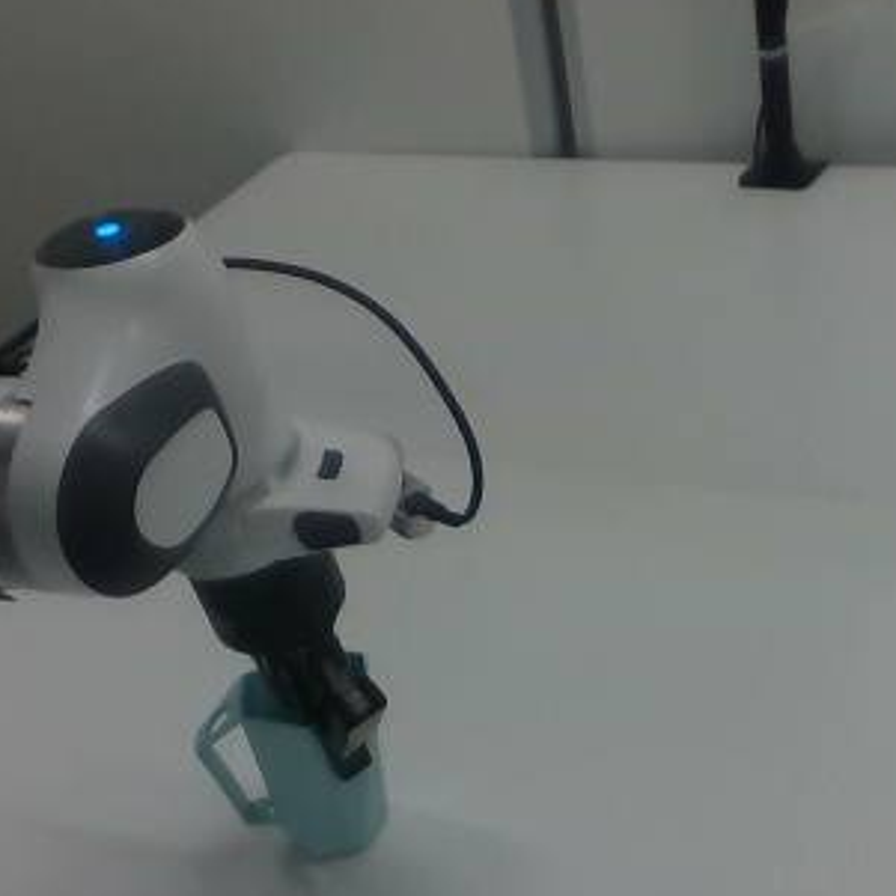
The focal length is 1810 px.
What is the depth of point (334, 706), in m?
0.949
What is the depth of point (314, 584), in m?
0.919
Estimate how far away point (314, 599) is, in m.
0.922
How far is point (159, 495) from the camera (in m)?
0.773
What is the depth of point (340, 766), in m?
1.022
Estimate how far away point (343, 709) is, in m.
0.935
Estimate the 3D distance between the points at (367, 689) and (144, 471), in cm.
22.4
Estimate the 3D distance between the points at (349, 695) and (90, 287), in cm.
26.4
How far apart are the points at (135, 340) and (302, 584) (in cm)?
17.8
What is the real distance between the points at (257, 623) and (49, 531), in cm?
18.0
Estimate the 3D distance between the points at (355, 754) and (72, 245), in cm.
34.5
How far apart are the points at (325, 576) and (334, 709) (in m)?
0.070
